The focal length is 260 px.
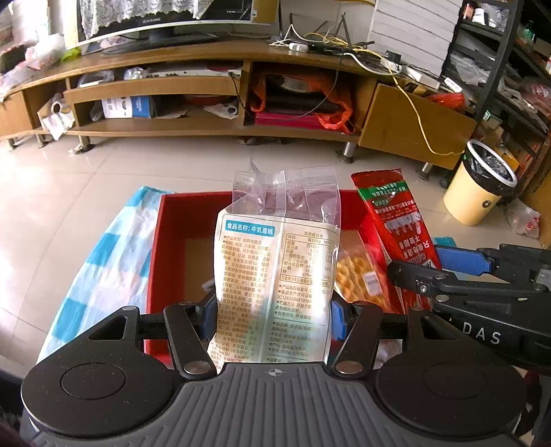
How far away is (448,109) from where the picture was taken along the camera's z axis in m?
0.635

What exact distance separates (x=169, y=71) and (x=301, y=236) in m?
0.772

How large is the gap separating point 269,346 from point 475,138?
112.9 cm

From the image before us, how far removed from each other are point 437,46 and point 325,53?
24.00 inches

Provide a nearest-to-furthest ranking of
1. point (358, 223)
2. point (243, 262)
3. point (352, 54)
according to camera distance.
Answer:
point (243, 262), point (358, 223), point (352, 54)

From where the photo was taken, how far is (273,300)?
12.2 cm

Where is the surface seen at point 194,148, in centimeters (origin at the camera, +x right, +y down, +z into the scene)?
(-29.9, -31.2, 88.7)

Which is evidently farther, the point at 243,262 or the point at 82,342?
the point at 243,262

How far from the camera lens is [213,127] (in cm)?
78.8

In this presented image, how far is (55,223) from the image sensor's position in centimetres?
60.7

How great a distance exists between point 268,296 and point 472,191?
95.7 cm

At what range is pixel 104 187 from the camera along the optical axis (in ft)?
2.372

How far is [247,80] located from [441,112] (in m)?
0.628

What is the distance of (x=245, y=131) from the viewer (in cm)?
79.7

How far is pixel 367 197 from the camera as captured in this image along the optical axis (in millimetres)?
172

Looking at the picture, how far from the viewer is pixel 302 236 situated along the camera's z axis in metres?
0.128

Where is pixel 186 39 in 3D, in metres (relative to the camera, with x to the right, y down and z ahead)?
(-0.312, -0.684, 0.683)

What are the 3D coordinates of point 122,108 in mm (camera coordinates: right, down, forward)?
(-572, -466, 762)

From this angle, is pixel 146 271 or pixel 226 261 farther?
pixel 146 271

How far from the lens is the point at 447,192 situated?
2.899 ft

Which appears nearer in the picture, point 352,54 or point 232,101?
point 352,54

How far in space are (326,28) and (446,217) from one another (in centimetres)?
89.2

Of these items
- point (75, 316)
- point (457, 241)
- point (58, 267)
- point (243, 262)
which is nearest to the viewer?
point (243, 262)
